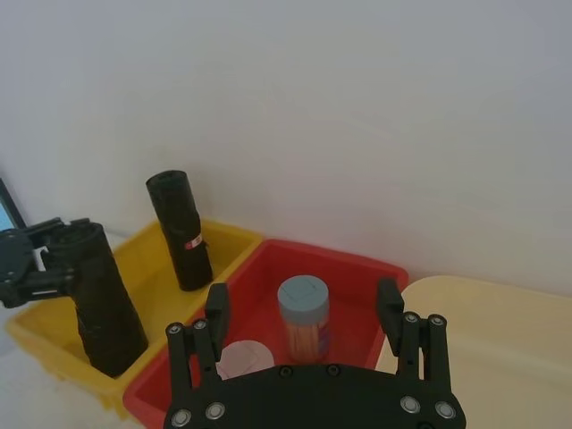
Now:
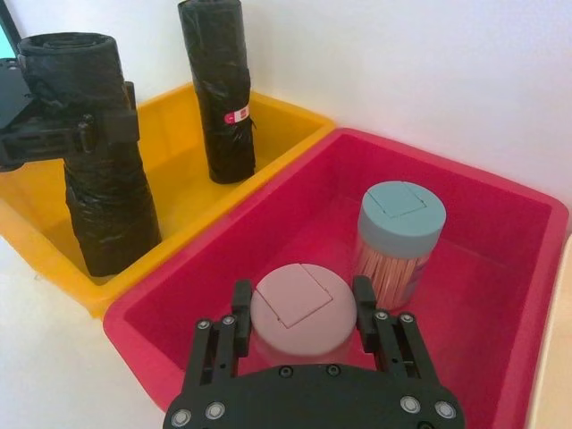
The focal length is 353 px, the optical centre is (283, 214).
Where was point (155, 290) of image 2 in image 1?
[154, 375]
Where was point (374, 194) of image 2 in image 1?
[285, 287]
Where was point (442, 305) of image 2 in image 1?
[350, 351]
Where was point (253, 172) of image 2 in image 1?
[212, 279]
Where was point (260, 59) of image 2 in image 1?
[205, 199]
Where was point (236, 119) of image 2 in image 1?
[193, 245]
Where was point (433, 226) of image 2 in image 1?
[322, 301]
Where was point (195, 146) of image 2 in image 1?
[165, 265]
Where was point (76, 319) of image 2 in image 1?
[93, 415]
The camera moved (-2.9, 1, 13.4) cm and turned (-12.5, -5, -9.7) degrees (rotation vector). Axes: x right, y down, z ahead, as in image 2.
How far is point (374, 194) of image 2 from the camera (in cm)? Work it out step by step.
In image 1: (285, 287)
Lens distortion: small
Without the rotation = (285, 287) rotated by (12.5, 5, 9.7) degrees = (310, 211)
Shift in x = 310 − 374 = -64 px
Pixels from centre = 310 − 283 = 27 px
Depth = (focal length × move right − pixels from centre × move ahead) ÷ shift = (353 × (-2.9) − 27 × 13.4) ÷ (-64) = (-1023.7 − 361.8) ÷ (-64) = -1385.5 ÷ (-64) = 21.6 cm
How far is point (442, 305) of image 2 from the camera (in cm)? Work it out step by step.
In image 1: (350, 351)
Lens distortion: small
Without the rotation = (350, 351) rotated by (12.5, 5, 9.7) degrees = (360, 281)
Shift in x = 360 − 442 = -82 px
Pixels from centre = 360 − 283 = 77 px
Depth = (focal length × move right − pixels from centre × move ahead) ÷ shift = (353 × (-2.9) − 77 × 13.4) ÷ (-82) = (-1023.7 − 1031.8) ÷ (-82) = -2055.5 ÷ (-82) = 25.1 cm
